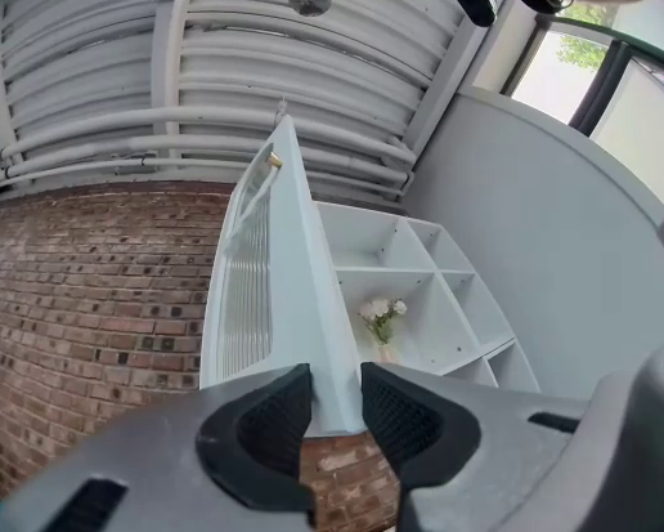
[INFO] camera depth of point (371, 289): 63 cm.
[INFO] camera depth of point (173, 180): 104 cm.
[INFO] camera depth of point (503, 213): 84 cm.
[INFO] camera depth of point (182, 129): 103 cm.
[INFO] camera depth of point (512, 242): 80 cm.
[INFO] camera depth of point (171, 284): 64 cm.
